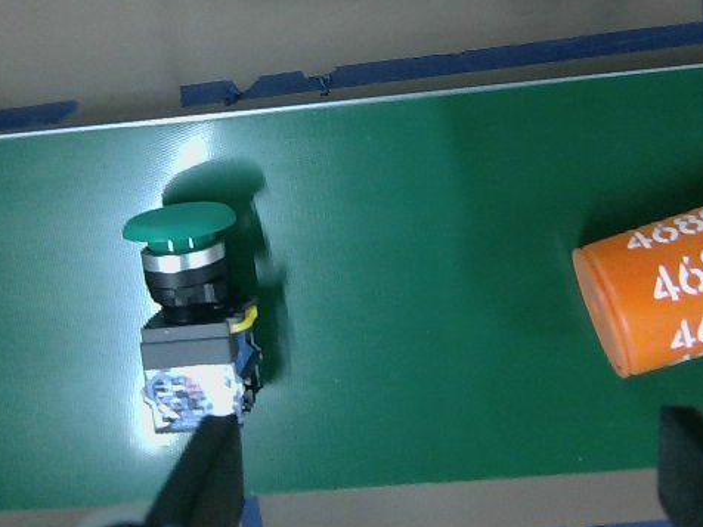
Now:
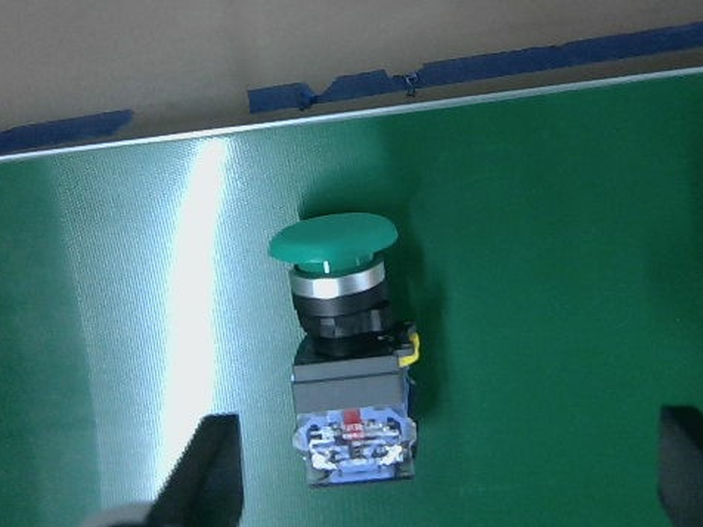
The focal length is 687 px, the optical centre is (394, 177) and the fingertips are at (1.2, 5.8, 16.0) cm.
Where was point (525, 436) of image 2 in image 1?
[354, 395]
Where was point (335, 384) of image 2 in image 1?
[176, 346]
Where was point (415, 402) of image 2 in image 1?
[259, 363]
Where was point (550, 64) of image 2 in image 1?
[447, 70]
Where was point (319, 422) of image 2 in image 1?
[163, 378]
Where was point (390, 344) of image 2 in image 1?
[225, 313]
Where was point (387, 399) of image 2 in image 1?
[219, 359]
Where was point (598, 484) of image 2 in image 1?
[415, 439]
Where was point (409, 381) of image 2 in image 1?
[253, 346]
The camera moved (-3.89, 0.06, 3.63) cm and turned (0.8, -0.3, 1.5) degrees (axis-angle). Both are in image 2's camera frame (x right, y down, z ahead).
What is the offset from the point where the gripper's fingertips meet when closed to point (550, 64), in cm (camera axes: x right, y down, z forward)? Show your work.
Same point in image 1: (447, 70)
Lens distortion: small
Corrected for the turn = (447, 70) rotated by (-0.8, 0.3, -1.5) degrees = (448, 78)
Parallax in x = 448 − 550 = -102 px
Pixels from centre = 448 − 394 = 54 px
Depth = (focal length × move right − pixels from centre × move ahead) ÷ parallax = (687 × (-3.89) − 54 × 3.63) ÷ (-102) = (-2672.43 − 196.02) ÷ (-102) = -2868.45 ÷ (-102) = 28.1 cm
Right of the camera = (x − centre x) × depth ÷ focal length = (550 − 394) × 28.1 ÷ 687 = 6.4 cm
Down from the camera = (y − centre y) × depth ÷ focal length = (64 − 177) × 28.1 ÷ 687 = -4.6 cm
Offset = (right, down, depth) − fingertips = (6.4, -4.6, 28.1) − (1.2, 5.8, 16.0) = (5.2, -10.4, 12.1) cm
Would the fingertips close on that exact spot? no
